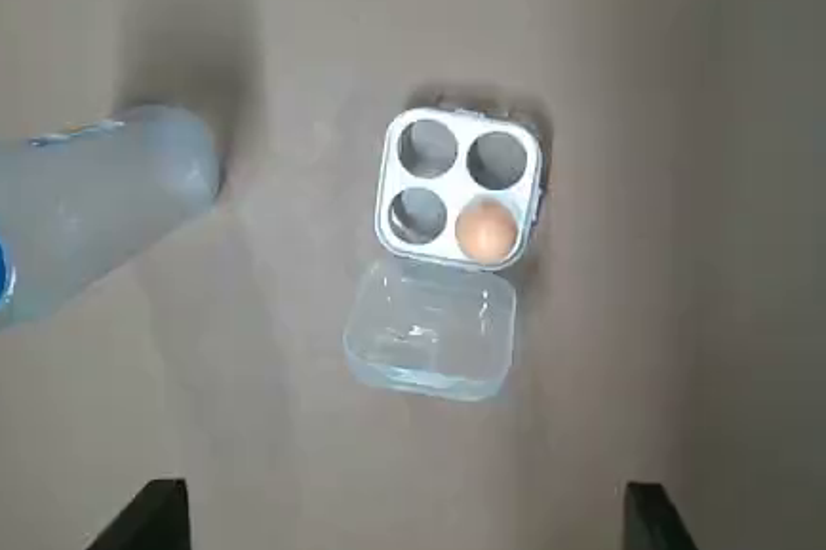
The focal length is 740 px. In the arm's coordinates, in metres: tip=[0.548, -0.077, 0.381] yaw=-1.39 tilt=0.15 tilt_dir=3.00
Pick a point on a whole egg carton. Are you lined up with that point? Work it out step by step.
Whole egg carton: at (463, 181)
Where the gripper would land: (471, 190)
Offset right in the image ~ -0.006 m
Offset up in the image ~ 0.005 m
Image right, in the arm's axes = (cos(yaw), sin(yaw)) = (cos(-1.39), sin(-1.39)) = (0.180, -0.984)
Image up, in the arm's axes = (-sin(yaw), cos(yaw)) = (0.984, 0.180)
Move = offset right * image right + offset up * image up = -0.006 * (0.180, -0.984) + 0.005 * (0.984, 0.180) = (0.004, 0.007) m
Goal = tip + move = (0.548, -0.077) + (0.004, 0.007) = (0.552, -0.070) m
Length of the move = sqrt(0.004**2 + 0.007**2) = 0.008 m
Lined up (within 0.02 m)? 0.008 < 0.02, so yes
